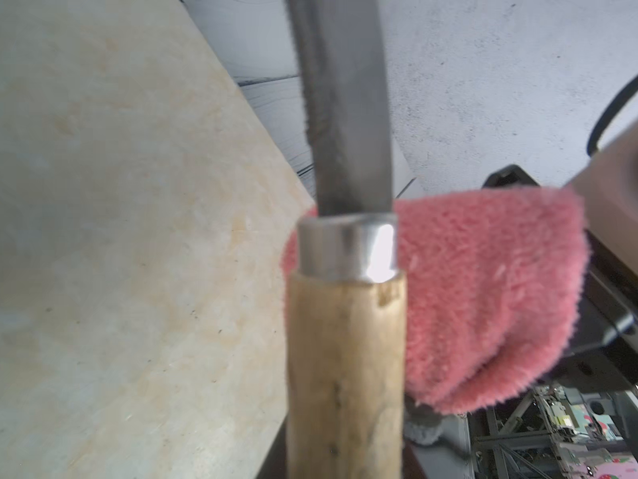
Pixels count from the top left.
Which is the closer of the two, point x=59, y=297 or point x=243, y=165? point x=59, y=297
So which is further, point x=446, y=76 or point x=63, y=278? point x=446, y=76
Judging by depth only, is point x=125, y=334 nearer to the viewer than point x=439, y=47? yes
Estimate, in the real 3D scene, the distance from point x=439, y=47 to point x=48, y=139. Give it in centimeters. 57.8
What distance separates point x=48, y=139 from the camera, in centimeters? 27.1
